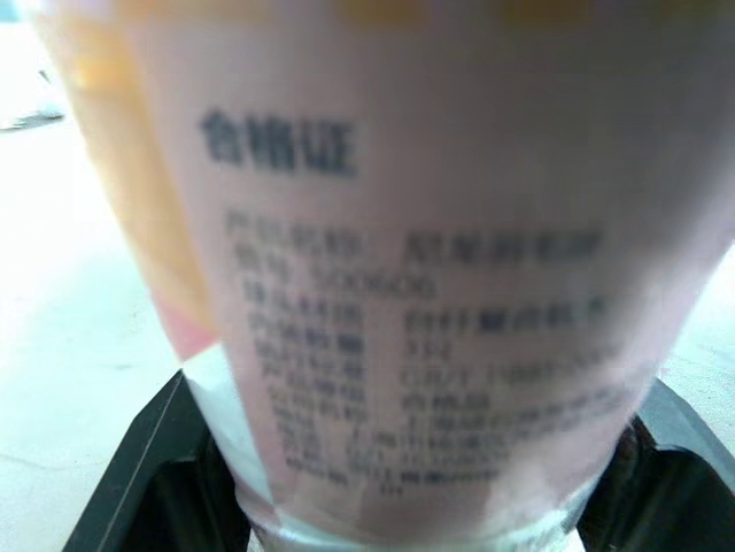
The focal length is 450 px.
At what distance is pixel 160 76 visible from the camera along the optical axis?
0.134ft

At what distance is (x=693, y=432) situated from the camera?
6.0cm

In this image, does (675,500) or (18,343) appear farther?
(18,343)

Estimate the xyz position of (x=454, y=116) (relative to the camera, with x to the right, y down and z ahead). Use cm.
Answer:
(0.7, -1.4, 3.8)

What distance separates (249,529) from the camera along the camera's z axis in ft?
0.228

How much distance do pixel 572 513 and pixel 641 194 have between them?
0.048 meters

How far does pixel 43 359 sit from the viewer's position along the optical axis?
12.7 cm

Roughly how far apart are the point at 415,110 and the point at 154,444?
0.055 meters

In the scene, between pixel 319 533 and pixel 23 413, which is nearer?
pixel 319 533

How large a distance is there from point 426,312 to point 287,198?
0.059 feet

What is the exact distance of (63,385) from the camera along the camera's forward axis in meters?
0.119

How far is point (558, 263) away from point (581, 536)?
0.050 metres

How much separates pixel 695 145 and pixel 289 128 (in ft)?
0.123

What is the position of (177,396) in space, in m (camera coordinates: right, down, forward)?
(-0.029, 0.018, 0.068)

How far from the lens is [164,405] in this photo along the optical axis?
0.219 feet

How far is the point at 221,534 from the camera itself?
65 mm

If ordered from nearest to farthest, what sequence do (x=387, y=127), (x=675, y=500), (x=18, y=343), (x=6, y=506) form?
(x=387, y=127) < (x=675, y=500) < (x=6, y=506) < (x=18, y=343)

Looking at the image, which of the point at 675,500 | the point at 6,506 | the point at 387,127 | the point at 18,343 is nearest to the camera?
the point at 387,127

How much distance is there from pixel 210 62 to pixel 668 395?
2.85 inches

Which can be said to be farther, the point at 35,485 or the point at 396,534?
the point at 35,485

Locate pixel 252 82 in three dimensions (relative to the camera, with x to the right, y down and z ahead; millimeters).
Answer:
(-10, -17, 39)

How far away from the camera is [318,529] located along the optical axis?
0.197ft

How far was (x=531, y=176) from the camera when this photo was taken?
41 mm
